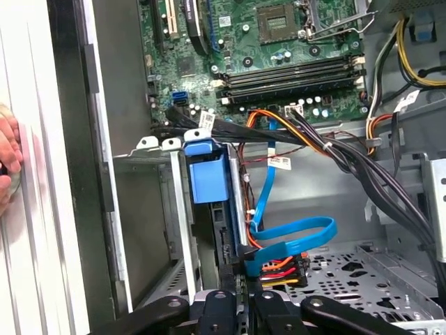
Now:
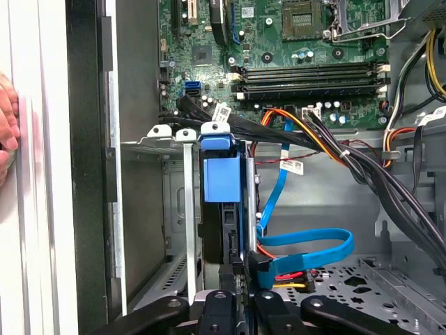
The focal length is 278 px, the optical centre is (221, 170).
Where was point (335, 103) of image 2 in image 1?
[316, 98]
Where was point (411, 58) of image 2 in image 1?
[384, 48]
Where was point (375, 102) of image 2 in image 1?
[355, 94]
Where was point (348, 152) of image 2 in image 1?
[331, 144]
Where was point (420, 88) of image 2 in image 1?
[397, 75]
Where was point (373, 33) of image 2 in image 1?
[345, 28]
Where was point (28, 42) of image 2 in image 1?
[22, 70]
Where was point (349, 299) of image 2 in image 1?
[345, 283]
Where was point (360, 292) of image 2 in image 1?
[356, 275]
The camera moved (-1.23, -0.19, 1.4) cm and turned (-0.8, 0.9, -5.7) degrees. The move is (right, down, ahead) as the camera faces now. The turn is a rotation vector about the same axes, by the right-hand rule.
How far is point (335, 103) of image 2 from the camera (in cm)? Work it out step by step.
Match in image 1: (316, 98)
Lens distortion: small
Without the rotation = (316, 98) rotated by (0.8, -0.9, 5.7) degrees = (318, 104)
Shift in x = 318 − 335 = -17 px
Pixels from centre = 318 − 221 = 97 px
Depth = (focal length × move right − pixels from centre × move ahead) ÷ shift = (278 × (-1.23) − 97 × 1.4) ÷ (-17) = (-341.94 − 135.8) ÷ (-17) = -477.74 ÷ (-17) = 28.1 cm
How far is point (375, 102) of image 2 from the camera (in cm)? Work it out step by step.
Match in image 1: (355, 94)
Lens distortion: small
Without the rotation = (355, 94) rotated by (0.8, -0.9, 5.7) degrees = (357, 104)
Shift in x = 357 − 375 = -18 px
Pixels from centre = 357 − 221 = 136 px
Depth = (focal length × move right − pixels from centre × move ahead) ÷ shift = (278 × (-1.23) − 136 × 1.4) ÷ (-18) = (-341.94 − 190.4) ÷ (-18) = -532.34 ÷ (-18) = 29.6 cm
